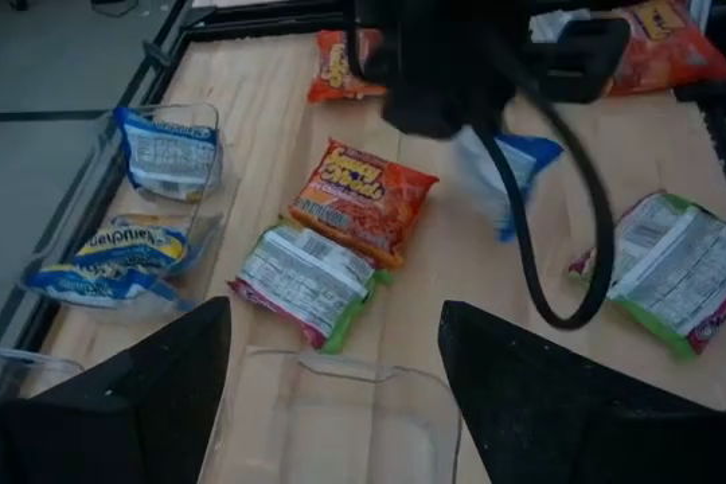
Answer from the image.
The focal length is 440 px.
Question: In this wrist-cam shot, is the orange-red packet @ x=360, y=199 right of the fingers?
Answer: Yep

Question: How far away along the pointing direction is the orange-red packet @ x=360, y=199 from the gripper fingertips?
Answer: Approximately 37.6 cm

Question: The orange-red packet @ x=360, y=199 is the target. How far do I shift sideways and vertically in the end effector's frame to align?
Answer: Right 5.3 cm / down 6.1 cm

